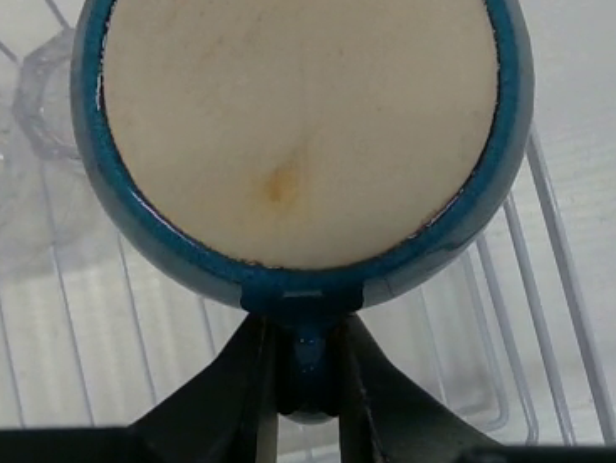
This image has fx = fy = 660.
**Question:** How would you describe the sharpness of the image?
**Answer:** The image is somewhat soft and lacks fine detail.

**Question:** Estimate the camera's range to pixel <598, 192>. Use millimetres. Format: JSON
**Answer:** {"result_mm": 278}

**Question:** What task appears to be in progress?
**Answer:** Handling a mug at a dish rack.

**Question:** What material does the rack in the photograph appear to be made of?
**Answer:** The rack appears to be made of metal wire.

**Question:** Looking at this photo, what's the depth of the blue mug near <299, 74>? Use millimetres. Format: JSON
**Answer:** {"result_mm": 101}

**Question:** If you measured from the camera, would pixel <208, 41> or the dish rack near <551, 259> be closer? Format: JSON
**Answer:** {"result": "pixel <208, 41>"}

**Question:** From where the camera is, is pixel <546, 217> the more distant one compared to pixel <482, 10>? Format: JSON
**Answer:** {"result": true}

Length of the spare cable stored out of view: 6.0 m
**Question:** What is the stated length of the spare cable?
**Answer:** 6.0 m

